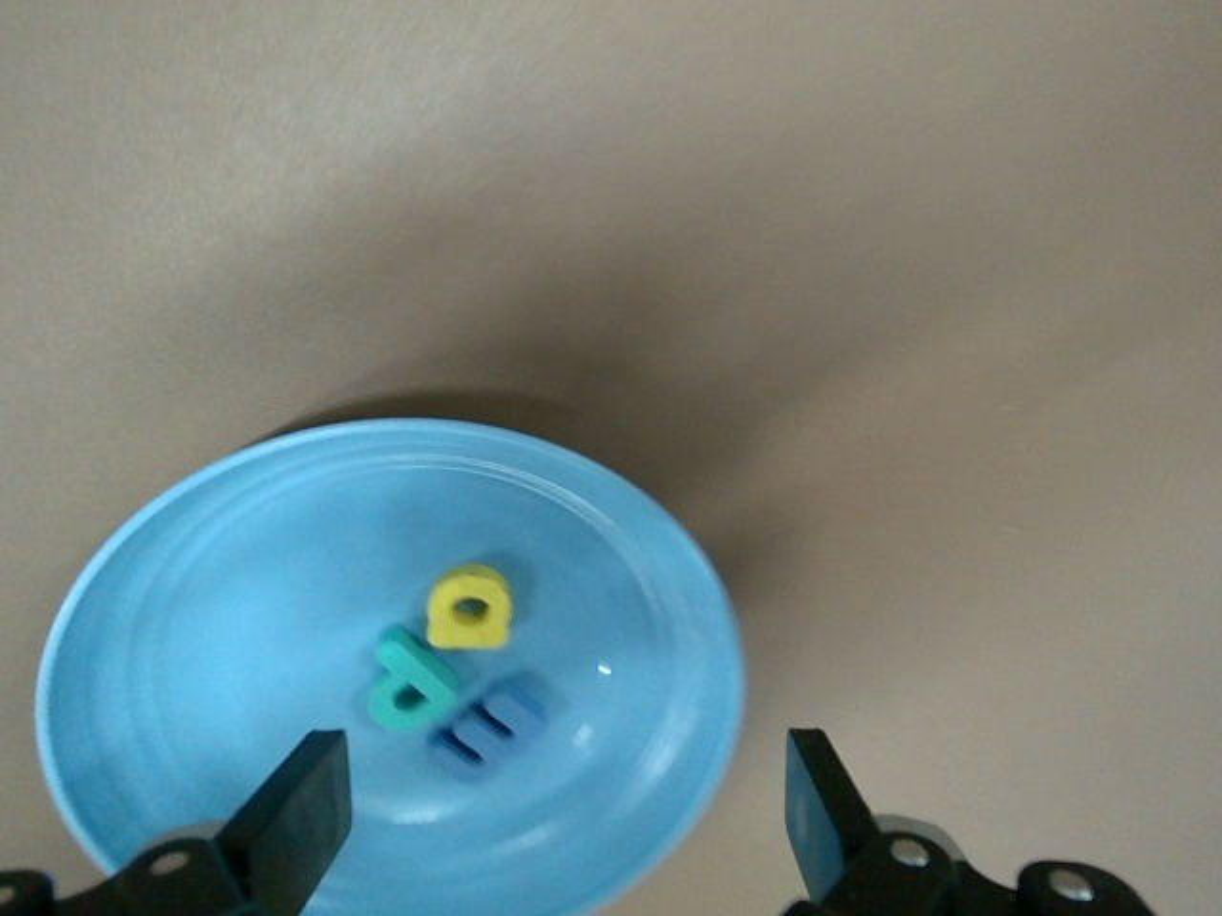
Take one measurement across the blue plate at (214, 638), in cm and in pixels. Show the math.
Real size ~ 19.0 cm
Edge pixels: (42, 667), (741, 667)
Size in pixels = 741 - 42 = 699 px
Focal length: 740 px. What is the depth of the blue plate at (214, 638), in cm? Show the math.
Distance from the camera = focal length * real size / size in pixels = 740 * 19.0 / 699 = 20.1 cm
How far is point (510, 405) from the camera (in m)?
0.215
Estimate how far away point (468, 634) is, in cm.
22.3
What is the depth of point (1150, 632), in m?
0.300
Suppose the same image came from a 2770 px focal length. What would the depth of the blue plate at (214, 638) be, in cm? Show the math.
Distance from the camera = focal length * real size / size in pixels = 2770 * 19.0 / 699 = 75.3 cm
